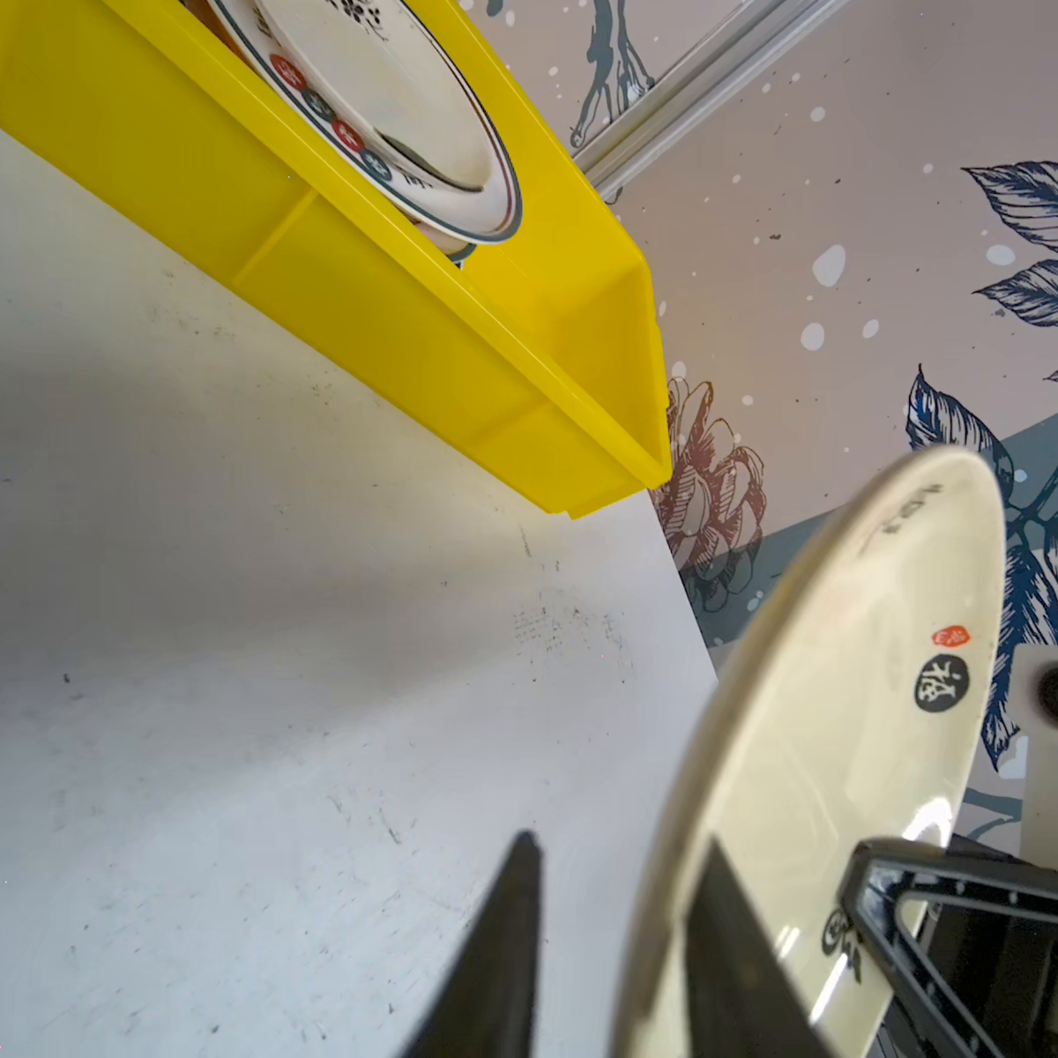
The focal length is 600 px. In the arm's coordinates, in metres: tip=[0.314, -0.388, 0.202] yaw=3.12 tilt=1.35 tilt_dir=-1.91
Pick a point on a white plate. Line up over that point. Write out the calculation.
White plate: at (474, 214)
Spot straight below the gripper: (109, 954)
Gap right in the picture ≈ -0.008 m (measured in the arm's xy plane; from this camera angle, the point appears right of the landing spot)
Gap up in the picture ≈ 0.325 m
Picture right, in the arm's axes = (cos(yaw), sin(yaw)) = (cos(3.12), sin(3.12)) = (-1.000, 0.022)
Picture up, in the arm's axes = (-sin(yaw), cos(yaw)) = (-0.022, -1.000)
Move = gap right × picture right + gap up × picture up = -0.008 × (-1.000, 0.022) + 0.325 × (-0.022, -1.000) = (0.001, -0.325) m
Target = tip + move = (0.314, -0.388) + (0.001, -0.325) = (0.315, -0.713) m
Length of the move = √(0.001² + (-0.325)²) = 0.325 m
Lined up already (within 0.02 m)? 0.325 ≥ 0.02, so no
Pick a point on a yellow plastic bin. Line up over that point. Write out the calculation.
Yellow plastic bin: at (510, 346)
Spot straight below the gripper: (109, 954)
Gap right in the picture ≈ 0.029 m
Gap up in the picture ≈ 0.240 m
Picture right, in the arm's axes = (cos(yaw), sin(yaw)) = (cos(3.12), sin(3.12)) = (-1.000, 0.022)
Picture up, in the arm's axes = (-sin(yaw), cos(yaw)) = (-0.022, -1.000)
Move = gap right × picture right + gap up × picture up = 0.029 × (-1.000, 0.022) + 0.240 × (-0.022, -1.000) = (-0.034, -0.239) m
Target = tip + move = (0.314, -0.388) + (-0.034, -0.239) = (0.280, -0.627) m
Length of the move = √((-0.034)² + (-0.239)²) = 0.241 m
Lined up already (within 0.02 m)? 0.241 ≥ 0.02, so no
